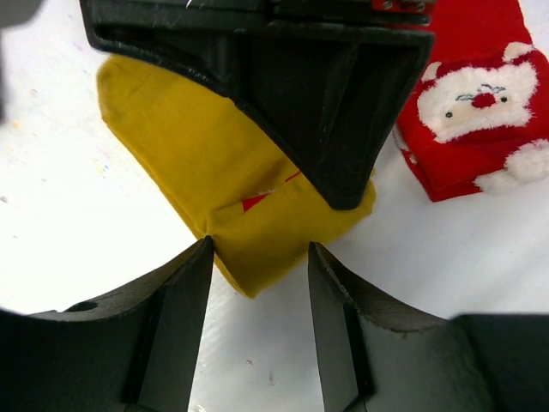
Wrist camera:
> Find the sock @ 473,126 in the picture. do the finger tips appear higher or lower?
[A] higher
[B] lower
B
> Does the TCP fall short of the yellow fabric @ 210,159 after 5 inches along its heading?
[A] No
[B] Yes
A
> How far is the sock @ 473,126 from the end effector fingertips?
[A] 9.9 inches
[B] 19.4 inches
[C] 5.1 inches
C
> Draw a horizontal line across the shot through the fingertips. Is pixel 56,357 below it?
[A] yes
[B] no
A
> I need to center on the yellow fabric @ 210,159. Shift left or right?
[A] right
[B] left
B
